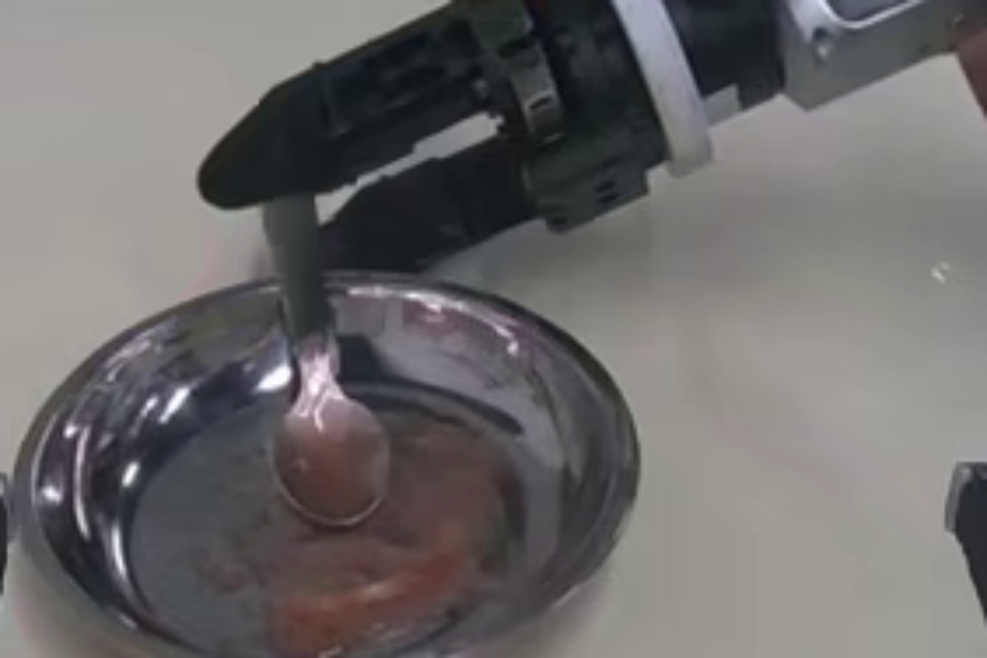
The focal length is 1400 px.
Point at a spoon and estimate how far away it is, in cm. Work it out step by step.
Pixel: (327, 453)
Opposite edges: (267, 203), (348, 525)
Size in the image = sqrt((348 - 267)^2 + (525 - 203)^2) = 332 px
True size: about 7.8 cm
Distance = focal length * true size / size in the image = 1400 * 7.8 / 332 = 32.9 cm
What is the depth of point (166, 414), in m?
0.341
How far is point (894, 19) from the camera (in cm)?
30.8
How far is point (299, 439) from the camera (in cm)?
31.9
